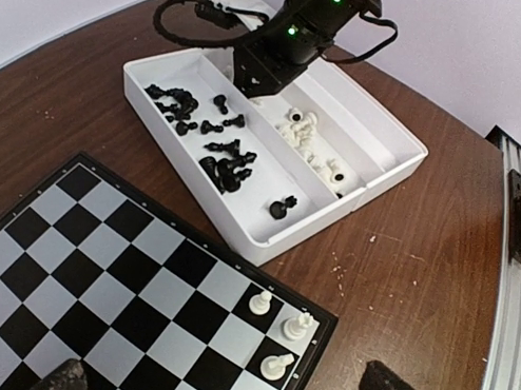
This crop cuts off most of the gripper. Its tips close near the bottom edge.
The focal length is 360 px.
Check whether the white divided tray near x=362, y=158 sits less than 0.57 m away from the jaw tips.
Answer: yes
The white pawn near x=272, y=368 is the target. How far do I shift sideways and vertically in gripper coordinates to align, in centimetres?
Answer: 3 cm right, then 10 cm down
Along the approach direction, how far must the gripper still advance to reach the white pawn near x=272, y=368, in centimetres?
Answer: about 9 cm
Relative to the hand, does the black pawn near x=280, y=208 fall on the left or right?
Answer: right
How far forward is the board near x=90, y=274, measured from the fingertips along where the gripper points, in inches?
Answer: about 6 in
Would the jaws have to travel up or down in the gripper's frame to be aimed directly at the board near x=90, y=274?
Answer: down
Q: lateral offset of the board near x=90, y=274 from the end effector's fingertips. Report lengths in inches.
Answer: 4 in left
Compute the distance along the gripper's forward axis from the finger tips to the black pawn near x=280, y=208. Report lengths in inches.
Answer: about 9 in
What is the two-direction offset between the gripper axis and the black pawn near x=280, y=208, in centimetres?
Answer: 5 cm right, then 5 cm down
